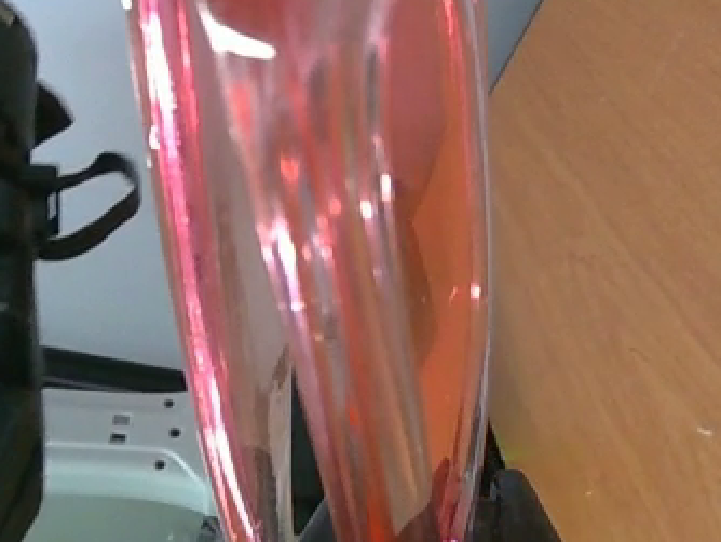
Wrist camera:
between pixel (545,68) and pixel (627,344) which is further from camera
Pixel (545,68)
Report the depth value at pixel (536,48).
~600 mm
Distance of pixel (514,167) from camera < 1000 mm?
Yes
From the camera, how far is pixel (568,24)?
~565 mm
